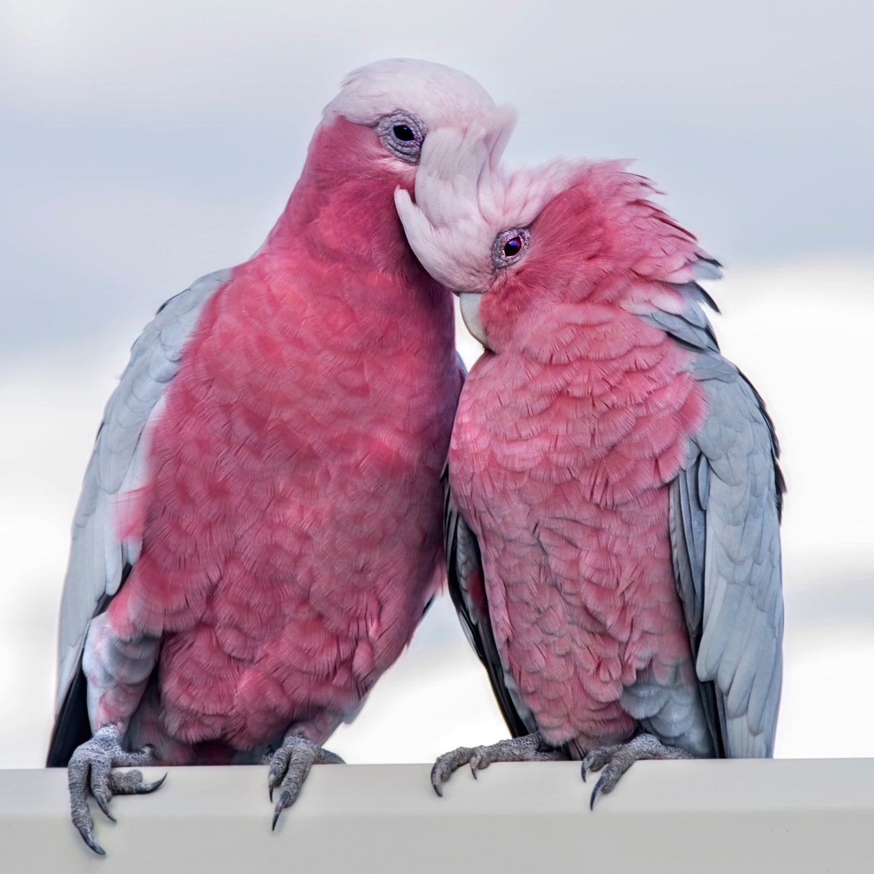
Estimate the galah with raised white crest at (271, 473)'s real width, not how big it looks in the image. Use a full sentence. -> The physical width of the galah with raised white crest at (271, 473) comes out to 10.8 cm.
